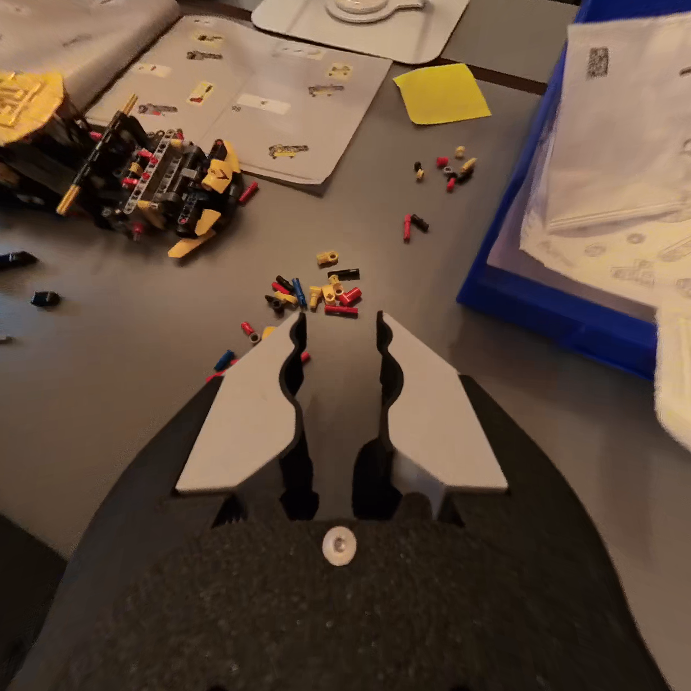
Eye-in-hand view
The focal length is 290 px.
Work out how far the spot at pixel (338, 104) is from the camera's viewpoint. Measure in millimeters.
284
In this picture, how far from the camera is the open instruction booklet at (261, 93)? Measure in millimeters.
292
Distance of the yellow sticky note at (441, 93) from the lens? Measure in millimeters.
286
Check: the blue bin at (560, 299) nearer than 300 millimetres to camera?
Yep.
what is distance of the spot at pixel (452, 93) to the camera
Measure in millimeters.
286
